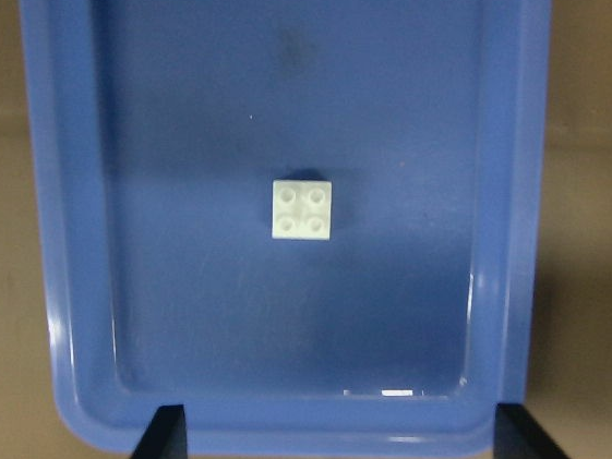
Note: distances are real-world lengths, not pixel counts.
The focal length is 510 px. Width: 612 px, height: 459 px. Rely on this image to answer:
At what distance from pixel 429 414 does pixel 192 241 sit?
0.571 ft

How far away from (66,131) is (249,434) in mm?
195

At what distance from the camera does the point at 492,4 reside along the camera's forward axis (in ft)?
0.905

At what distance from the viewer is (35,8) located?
255 millimetres

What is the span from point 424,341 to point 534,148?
12.8 centimetres

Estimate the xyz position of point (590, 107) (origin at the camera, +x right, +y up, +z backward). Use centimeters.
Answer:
(16.2, 6.9, -28.8)

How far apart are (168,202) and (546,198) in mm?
221

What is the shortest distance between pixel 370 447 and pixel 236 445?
0.076 meters

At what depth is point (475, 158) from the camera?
0.957 feet

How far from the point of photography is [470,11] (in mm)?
280

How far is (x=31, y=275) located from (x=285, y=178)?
167mm

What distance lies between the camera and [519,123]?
261 millimetres

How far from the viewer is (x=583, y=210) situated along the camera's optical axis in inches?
11.68

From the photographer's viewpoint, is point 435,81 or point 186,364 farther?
point 186,364

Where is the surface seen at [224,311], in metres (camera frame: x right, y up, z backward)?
(-0.050, -0.050, -0.308)

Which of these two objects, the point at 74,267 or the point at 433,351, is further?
the point at 433,351

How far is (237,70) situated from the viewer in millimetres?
288

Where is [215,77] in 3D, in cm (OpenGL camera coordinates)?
(-5.2, 8.7, -28.9)

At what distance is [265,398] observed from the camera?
1.026ft

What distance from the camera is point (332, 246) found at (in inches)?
11.85
